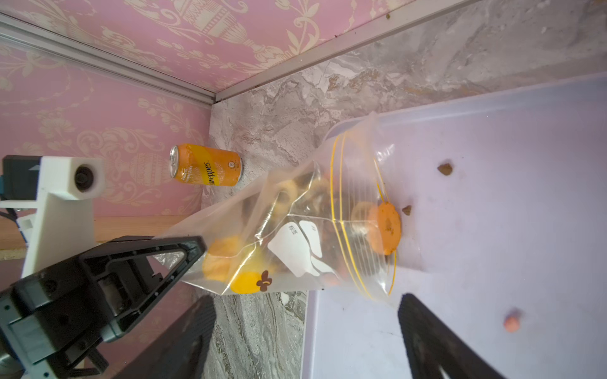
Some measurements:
* **fingertip plane to the tray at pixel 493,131:** 3.6 in
* **Image-frame vertical shift to point the gripper at the tray:** Up
* **left or right from the gripper to the orange cookie at pixel 387,228:** Right
* **wrist frame vert delta from the gripper's centerline to the pink cookie at pixel 512,323:** Down 1.9 in
* **left or right from the gripper to the pink cookie at pixel 512,323:** Right
* **the orange can offset left or right of the fingertips:** Left 6.6 in
* **remaining gripper advance to the pink cookie at pixel 512,323:** 1.0 in
* **forward end effector travel left to the orange can:** 11.0 in
